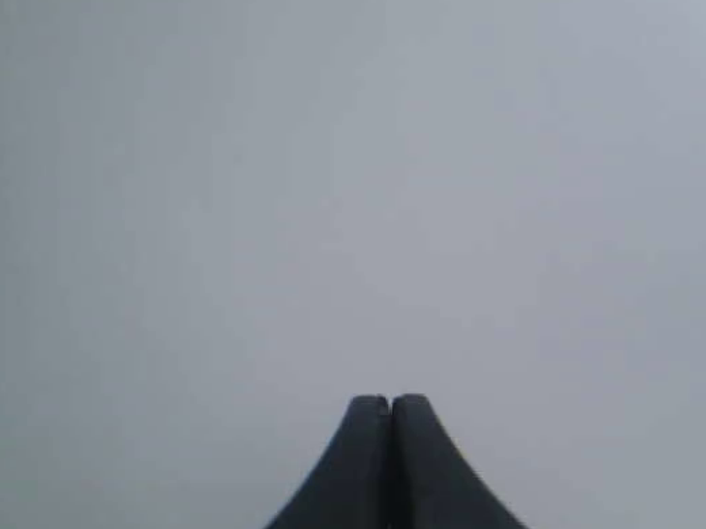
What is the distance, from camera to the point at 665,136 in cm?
39.3

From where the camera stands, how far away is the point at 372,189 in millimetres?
413

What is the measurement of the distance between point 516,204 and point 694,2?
0.495ft

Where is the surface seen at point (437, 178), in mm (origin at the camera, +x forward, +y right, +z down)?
(409, 52, -53)

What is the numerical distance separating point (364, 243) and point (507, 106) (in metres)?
0.120

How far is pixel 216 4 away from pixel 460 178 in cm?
17.8

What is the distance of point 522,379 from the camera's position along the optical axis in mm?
427

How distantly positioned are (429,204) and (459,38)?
9.9 cm

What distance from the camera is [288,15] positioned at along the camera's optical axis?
0.399 metres

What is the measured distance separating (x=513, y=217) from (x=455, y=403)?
126mm

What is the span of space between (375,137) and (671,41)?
0.592ft

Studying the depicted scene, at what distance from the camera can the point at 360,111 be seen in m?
0.405

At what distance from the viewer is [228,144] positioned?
41.6 cm

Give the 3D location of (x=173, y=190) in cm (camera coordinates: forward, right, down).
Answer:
(42.5, -11.2, -4.6)

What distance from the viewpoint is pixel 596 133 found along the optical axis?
396mm

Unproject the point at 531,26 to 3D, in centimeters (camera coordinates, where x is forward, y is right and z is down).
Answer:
(38.8, 10.5, -14.0)

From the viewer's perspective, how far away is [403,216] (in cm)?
41.5

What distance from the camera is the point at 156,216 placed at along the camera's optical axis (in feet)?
1.406
